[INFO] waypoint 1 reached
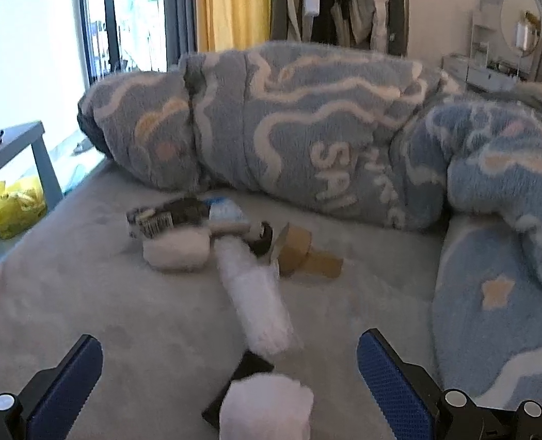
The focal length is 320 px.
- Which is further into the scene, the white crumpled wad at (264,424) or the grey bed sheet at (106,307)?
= grey bed sheet
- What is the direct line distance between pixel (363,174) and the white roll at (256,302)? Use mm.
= 231
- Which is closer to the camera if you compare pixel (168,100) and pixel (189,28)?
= pixel (168,100)
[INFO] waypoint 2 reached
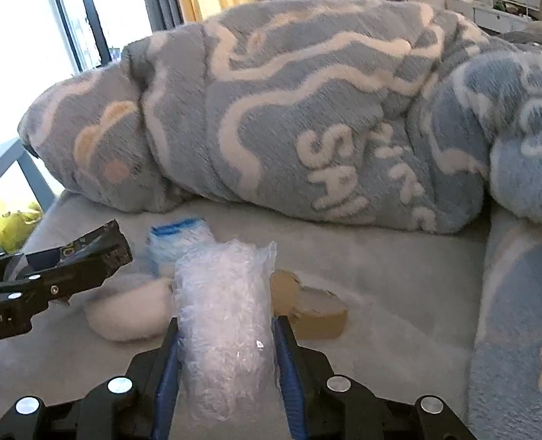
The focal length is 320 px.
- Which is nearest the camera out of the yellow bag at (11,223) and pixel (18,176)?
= yellow bag at (11,223)
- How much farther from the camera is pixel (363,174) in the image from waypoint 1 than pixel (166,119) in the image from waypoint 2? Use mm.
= 98
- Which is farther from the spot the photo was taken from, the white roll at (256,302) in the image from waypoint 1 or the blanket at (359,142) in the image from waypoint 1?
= blanket
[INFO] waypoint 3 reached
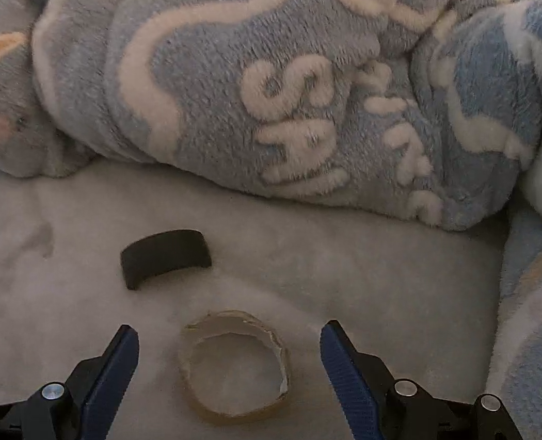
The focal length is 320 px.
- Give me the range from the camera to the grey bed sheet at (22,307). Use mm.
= 134
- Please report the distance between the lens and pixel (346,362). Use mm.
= 89
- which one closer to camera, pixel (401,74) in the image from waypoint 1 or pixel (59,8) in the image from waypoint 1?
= pixel (401,74) in the image from waypoint 1
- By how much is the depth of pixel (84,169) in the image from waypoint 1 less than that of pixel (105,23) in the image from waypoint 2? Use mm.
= 248
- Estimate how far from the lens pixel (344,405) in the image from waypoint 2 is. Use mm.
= 66
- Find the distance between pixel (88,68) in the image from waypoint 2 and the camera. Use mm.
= 1873
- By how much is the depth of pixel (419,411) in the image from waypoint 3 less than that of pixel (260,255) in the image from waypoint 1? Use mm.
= 248
